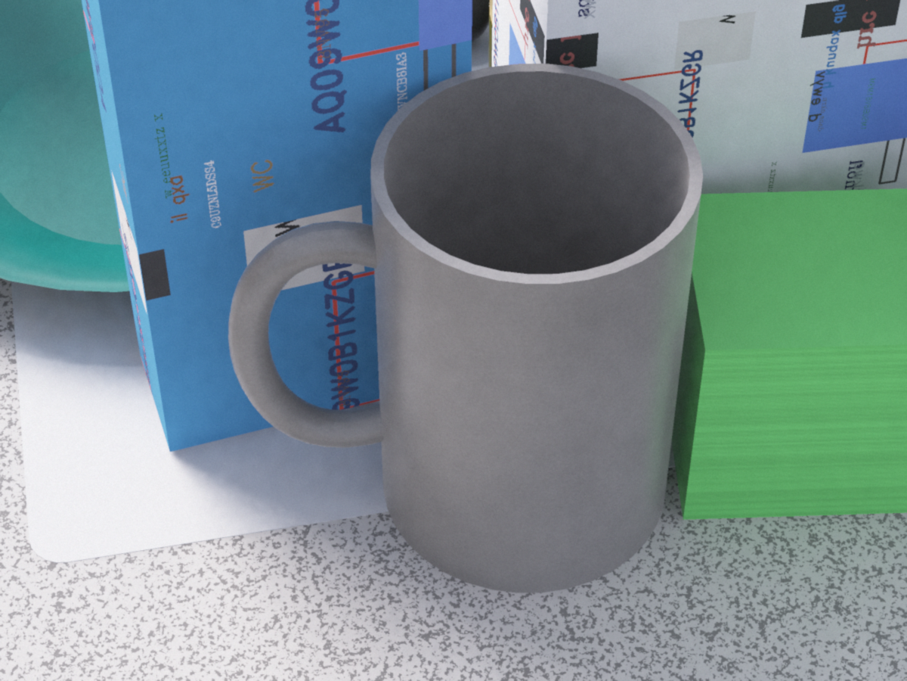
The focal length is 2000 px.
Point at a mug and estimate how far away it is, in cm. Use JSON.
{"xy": [507, 362], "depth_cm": 45.5}
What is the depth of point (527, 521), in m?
0.496
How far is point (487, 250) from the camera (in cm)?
52.8
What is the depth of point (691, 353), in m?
0.509
